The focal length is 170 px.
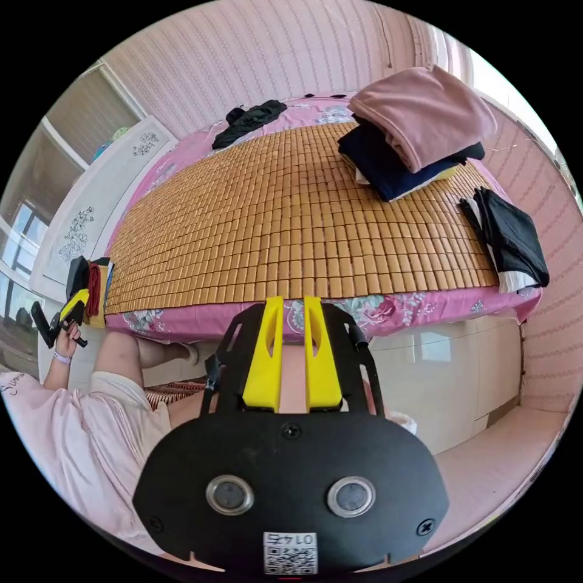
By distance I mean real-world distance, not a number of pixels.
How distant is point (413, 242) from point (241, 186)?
53.4 centimetres

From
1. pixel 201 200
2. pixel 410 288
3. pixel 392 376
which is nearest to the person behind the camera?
pixel 410 288

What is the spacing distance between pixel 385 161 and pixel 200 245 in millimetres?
520

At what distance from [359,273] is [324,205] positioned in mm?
193

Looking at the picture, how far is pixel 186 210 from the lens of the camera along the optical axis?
527mm

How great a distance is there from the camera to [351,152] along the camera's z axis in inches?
12.64

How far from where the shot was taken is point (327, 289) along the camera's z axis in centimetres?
30.9

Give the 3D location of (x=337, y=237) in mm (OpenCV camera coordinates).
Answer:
(95, -125, 337)

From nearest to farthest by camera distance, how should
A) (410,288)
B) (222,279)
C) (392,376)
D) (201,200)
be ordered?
(410,288)
(222,279)
(201,200)
(392,376)

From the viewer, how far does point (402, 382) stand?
643 millimetres

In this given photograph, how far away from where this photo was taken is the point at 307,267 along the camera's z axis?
0.33m

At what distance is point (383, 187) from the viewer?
29.4cm

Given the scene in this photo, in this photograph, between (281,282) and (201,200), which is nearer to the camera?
(281,282)

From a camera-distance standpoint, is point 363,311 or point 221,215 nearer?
point 363,311

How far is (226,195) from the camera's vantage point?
489 mm

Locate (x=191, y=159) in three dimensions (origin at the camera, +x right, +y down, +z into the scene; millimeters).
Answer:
(-640, -872, 749)

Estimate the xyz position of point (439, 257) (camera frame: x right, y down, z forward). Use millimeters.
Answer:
(306, -84, 270)

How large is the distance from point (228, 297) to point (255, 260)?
102 mm

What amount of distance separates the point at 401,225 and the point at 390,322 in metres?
0.21

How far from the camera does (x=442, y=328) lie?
2.161 ft

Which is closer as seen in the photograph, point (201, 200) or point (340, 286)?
point (340, 286)

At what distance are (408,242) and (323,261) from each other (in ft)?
0.62

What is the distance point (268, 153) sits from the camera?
0.52 meters
